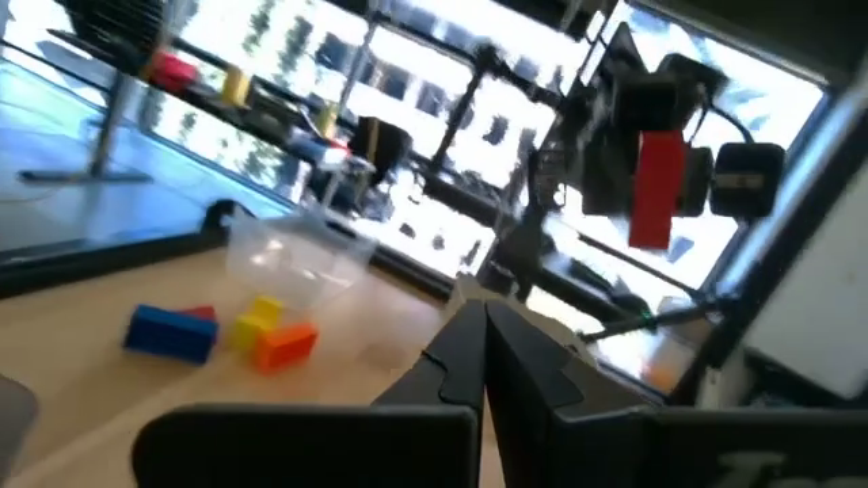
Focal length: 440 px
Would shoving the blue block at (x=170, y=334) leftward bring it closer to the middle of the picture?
no
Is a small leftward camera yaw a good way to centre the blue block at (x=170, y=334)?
yes
